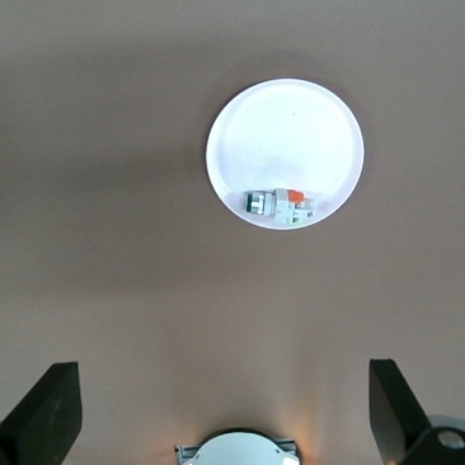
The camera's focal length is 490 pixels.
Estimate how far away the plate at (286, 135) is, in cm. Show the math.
Actual size: about 18.5 cm
Edges: (206, 154), (362, 154)
Size in the image = 362 - 206 = 156 px
Distance from the camera = focal length * actual size / size in the image = 490 * 18.5 / 156 = 58.1 cm
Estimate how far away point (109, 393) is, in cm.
72.4
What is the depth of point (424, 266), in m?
0.656
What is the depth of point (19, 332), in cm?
68.0
